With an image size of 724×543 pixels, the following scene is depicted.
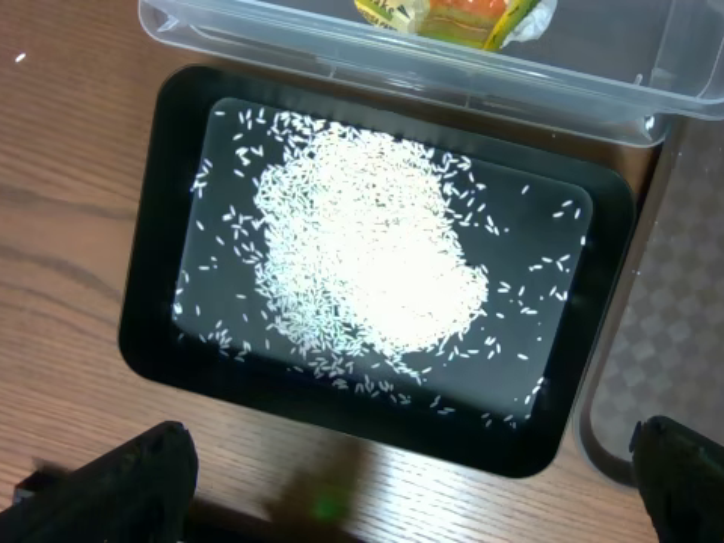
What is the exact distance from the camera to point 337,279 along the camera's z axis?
0.318 m

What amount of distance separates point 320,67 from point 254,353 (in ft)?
0.617

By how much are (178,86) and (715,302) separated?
0.348m

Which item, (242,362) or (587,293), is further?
(242,362)

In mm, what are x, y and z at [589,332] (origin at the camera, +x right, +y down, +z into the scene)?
(138, 37, 285)

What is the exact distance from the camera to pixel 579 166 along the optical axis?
0.927ft

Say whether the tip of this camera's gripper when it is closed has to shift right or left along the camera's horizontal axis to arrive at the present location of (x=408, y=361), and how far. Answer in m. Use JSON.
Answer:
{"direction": "right", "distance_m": 0.022}

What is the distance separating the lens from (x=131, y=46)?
32.2cm

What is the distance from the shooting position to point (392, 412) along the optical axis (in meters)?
0.323

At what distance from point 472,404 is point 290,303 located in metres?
0.137

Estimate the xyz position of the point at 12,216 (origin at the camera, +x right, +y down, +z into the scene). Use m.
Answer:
(-0.235, -0.037, 0.353)

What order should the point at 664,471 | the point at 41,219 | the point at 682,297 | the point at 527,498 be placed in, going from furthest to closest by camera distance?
the point at 41,219
the point at 527,498
the point at 682,297
the point at 664,471

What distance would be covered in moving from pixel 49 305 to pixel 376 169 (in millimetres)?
247

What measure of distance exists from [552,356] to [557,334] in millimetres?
15

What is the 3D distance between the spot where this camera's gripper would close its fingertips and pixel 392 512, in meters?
0.279

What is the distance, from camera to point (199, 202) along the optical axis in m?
0.326

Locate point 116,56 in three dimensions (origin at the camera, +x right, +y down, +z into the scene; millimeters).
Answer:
(-155, -136, 325)

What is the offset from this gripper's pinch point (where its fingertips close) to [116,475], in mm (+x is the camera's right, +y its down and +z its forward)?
(-45, -3, -19)

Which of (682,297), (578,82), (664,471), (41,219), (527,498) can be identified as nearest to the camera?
(664,471)

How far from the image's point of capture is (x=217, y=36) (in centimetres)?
31.0

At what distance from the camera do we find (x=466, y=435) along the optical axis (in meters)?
0.316

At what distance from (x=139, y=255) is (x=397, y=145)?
169 mm

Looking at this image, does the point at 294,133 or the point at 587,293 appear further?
the point at 294,133

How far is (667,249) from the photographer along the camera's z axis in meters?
0.285

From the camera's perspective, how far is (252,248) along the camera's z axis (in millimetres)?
324

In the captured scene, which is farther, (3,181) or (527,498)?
(3,181)

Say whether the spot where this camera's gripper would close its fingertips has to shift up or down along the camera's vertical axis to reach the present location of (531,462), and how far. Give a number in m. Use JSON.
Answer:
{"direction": "down", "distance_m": 0.081}
